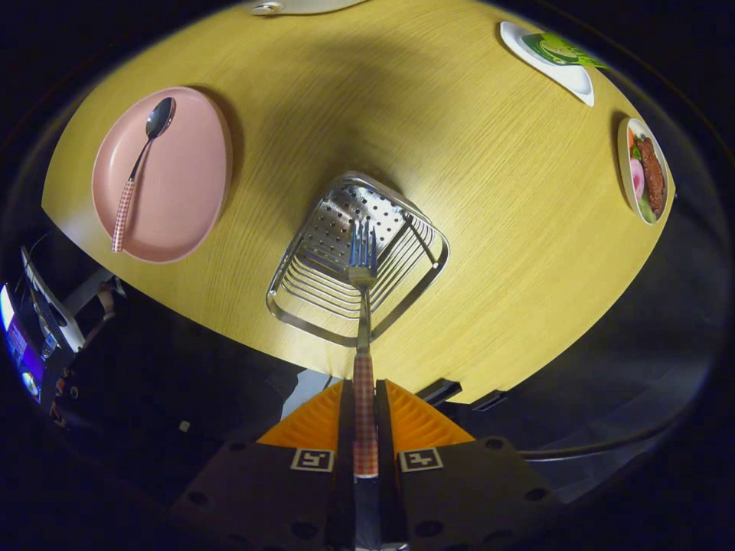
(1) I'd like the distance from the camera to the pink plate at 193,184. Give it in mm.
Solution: around 178 mm
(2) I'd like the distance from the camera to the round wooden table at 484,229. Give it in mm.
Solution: around 223 mm
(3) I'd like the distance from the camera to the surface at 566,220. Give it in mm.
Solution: around 214 mm
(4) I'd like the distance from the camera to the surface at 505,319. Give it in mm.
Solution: around 291 mm
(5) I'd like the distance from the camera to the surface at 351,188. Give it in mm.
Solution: around 196 mm
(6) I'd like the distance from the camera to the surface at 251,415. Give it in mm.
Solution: around 319 mm
